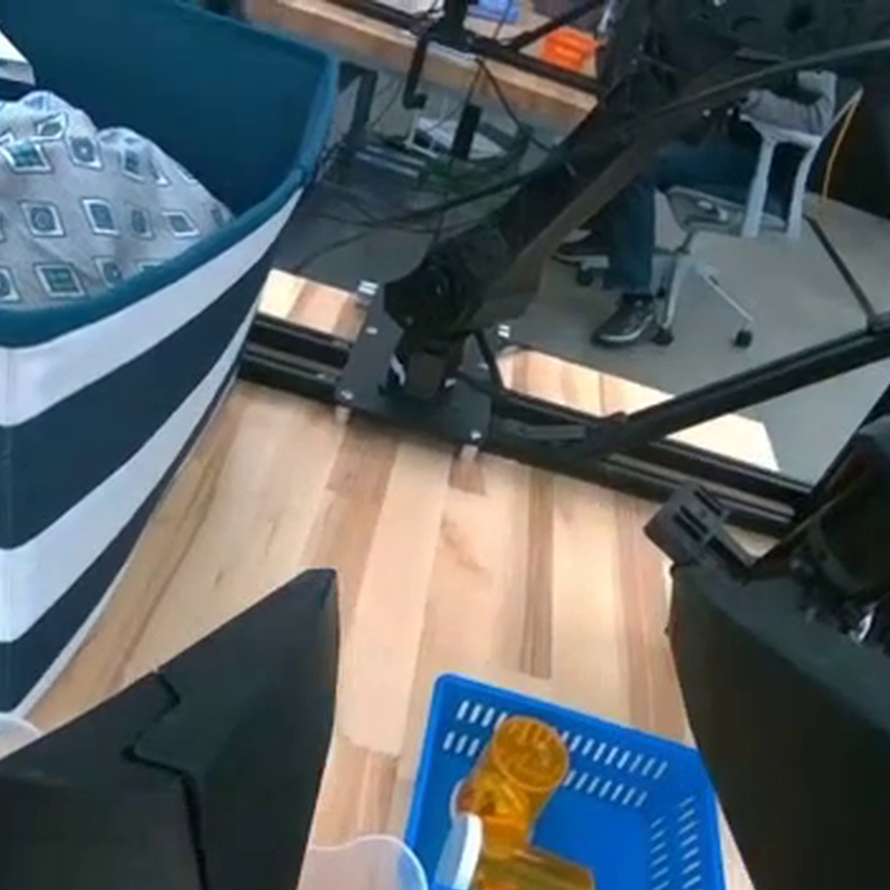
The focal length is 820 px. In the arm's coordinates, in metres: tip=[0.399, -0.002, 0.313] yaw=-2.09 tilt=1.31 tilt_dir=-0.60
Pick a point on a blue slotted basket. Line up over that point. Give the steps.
Blue slotted basket: at (643, 774)
Where the gripper would land: below the image
Gap right in the image ≈ 0.178 m
Gap up in the image ≈ 0.185 m
Image right, in the arm's axes = (cos(yaw), sin(yaw)) = (cos(-2.09), sin(-2.09)) = (-0.496, -0.868)
Image up, in the arm's axes = (-sin(yaw), cos(yaw)) = (0.868, -0.496)
Move = gap right × image right + gap up × image up = 0.178 × (-0.496, -0.868) + 0.185 × (0.868, -0.496) = (0.072, -0.246) m
Target = tip + move = (0.399, -0.002) + (0.072, -0.246) = (0.471, -0.248) m
Distance to move = √(0.072² + (-0.246)²) = 0.256 m
Lined up before the move (within 0.02 m)? 0.256 ≥ 0.02, so no
